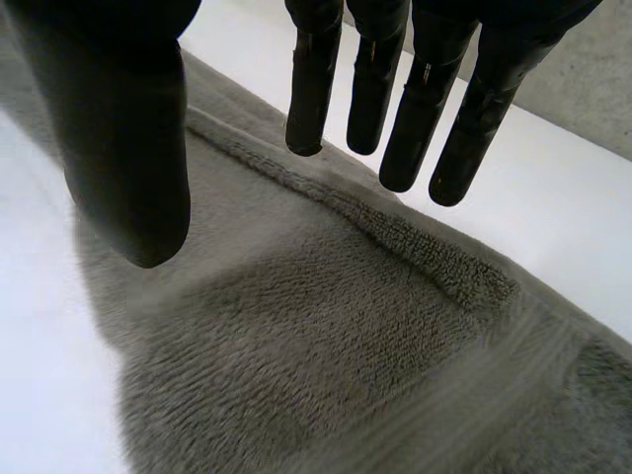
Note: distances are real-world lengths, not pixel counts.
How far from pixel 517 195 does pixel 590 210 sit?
0.073 meters

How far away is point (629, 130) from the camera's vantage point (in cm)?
45.5

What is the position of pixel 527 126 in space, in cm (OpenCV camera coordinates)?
(27.0, -13.4, 48.5)

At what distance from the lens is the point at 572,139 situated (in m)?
0.479

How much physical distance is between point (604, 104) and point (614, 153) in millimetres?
61

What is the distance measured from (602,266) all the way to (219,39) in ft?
1.725

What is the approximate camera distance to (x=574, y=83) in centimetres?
47.7

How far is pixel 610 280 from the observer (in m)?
0.308

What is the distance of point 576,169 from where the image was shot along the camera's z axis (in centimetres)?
42.7

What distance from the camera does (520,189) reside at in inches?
14.97

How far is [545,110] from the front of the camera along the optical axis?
1.669ft

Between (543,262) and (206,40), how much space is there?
49.2 centimetres

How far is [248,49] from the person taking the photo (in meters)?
0.529

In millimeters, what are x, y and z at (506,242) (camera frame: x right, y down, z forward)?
(160, 7, 321)

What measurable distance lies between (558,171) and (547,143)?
0.062 m

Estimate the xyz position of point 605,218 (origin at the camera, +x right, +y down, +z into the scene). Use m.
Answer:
(0.279, -0.014, 0.367)

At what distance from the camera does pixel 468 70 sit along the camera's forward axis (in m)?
0.558
